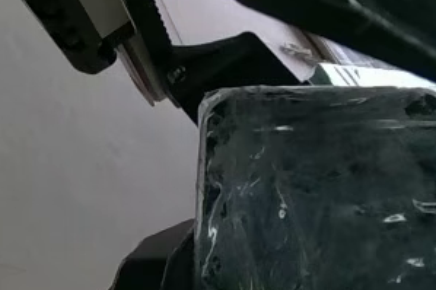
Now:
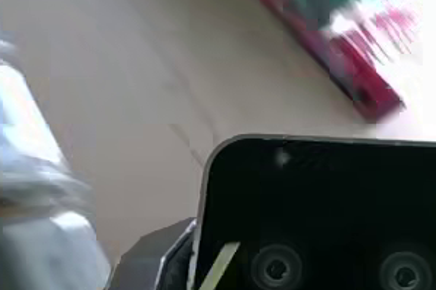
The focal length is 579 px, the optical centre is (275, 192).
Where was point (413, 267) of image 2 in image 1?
moved
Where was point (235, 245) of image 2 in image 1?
moved
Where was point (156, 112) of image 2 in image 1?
out of view
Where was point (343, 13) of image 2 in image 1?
out of view
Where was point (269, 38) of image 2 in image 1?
out of view
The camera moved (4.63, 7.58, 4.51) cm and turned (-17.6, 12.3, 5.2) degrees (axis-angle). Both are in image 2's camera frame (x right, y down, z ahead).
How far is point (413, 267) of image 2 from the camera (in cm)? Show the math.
Same point in image 1: it moved, so can't triangulate
Depth ≈ 8.1 cm
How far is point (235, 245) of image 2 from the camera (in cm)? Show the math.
Same point in image 1: it moved, so can't triangulate
Depth ≈ 8.2 cm
